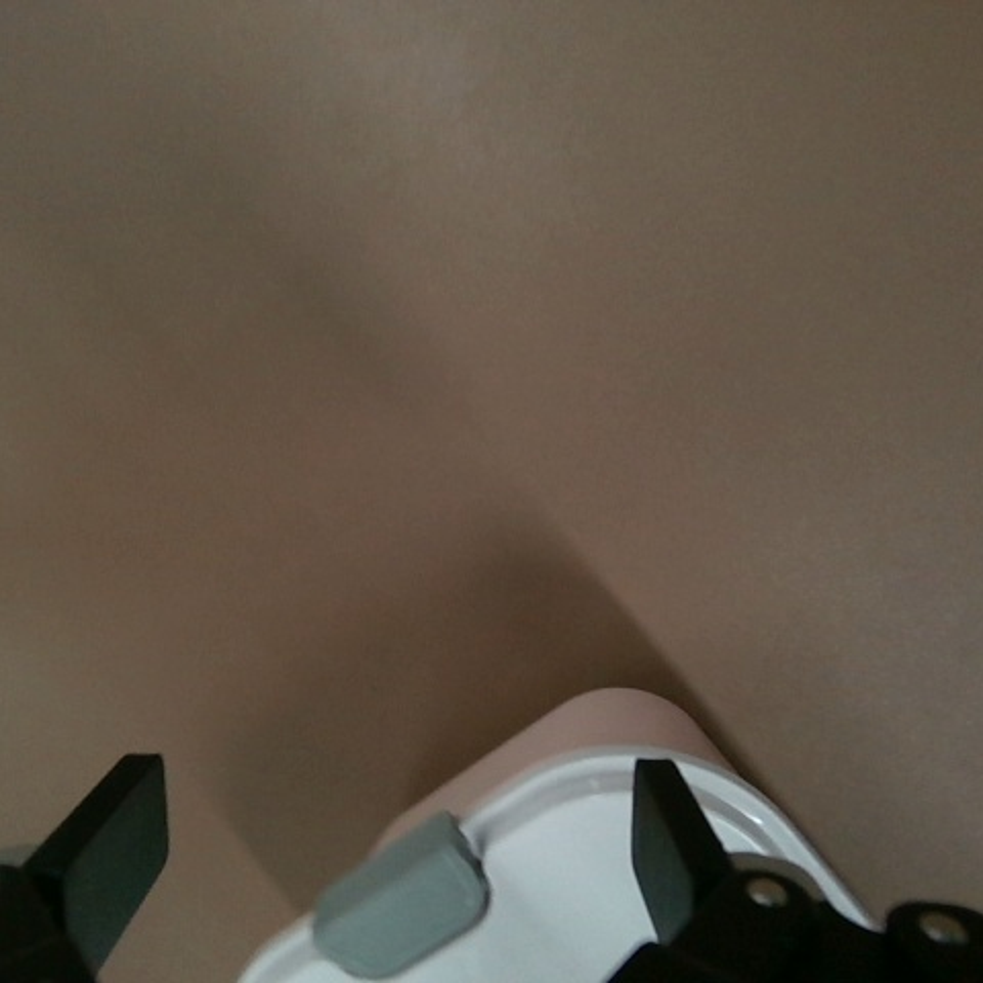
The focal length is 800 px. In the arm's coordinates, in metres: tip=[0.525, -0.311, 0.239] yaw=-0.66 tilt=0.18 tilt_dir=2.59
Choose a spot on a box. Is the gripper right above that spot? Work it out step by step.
Box: at (609, 750)
Spot straight below the gripper: (514, 570)
Offset right in the image ≈ 0.045 m
Offset up in the image ≈ -0.031 m
Image right, in the arm's axes = (cos(yaw), sin(yaw)) = (cos(-0.66), sin(-0.66)) = (0.790, -0.613)
Image up, in the arm's axes = (-sin(yaw), cos(yaw)) = (0.613, 0.790)
Move = offset right · image right + offset up · image up = 0.045 · (0.790, -0.613) + (-0.031) · (0.613, 0.790) = (0.017, -0.052) m
Goal = tip + move = (0.525, -0.311) + (0.017, -0.052) = (0.542, -0.363) m
Distance to move = √(0.017² + (-0.052)²) = 0.055 m
Lined up (within 0.02 m)? 0.055 ≥ 0.02, so no
